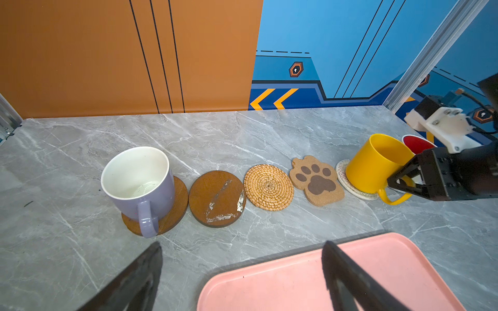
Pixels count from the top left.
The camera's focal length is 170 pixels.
Prompt: Work out whether the lilac cup or the white woven coaster at (345,182) is the more distant one.
Response: the white woven coaster

Prompt: Planning a pinch grasp on the rattan round: how wide is it? Roughly is fine. Don't use digits.
Response: one hundred eight millimetres

Prompt: What depth would a depth sensor at the camera report for the brown disc coaster at (175,212)? Roughly is fine. Don't use digits.
Response: three hundred one millimetres

